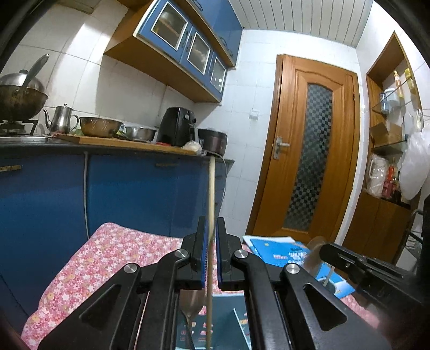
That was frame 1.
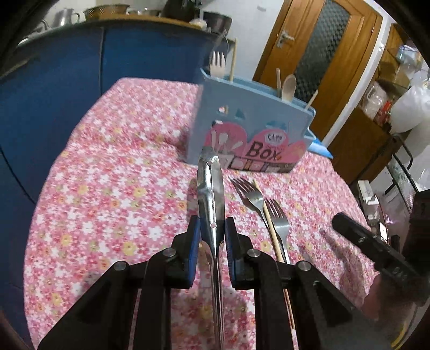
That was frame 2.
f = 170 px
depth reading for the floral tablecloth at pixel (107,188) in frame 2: 150 millimetres
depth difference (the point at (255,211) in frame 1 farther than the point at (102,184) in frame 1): 928 millimetres
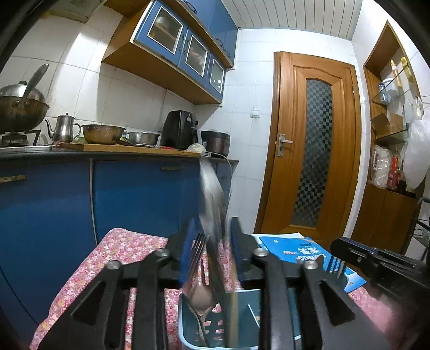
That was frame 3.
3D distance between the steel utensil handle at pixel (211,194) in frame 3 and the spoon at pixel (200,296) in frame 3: 81 millimetres
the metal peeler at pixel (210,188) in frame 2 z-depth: 129 millimetres
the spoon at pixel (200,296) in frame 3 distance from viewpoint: 102 millimetres
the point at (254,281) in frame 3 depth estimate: 65 millimetres
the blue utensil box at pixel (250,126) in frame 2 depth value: 179 millimetres
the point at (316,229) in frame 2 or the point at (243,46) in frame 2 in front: the point at (316,229) in frame 2
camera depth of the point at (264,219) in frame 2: 179 millimetres
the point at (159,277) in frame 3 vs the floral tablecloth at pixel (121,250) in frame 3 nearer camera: the point at (159,277) in frame 3
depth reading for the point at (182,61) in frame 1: 812 millimetres
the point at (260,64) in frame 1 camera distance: 1288 millimetres
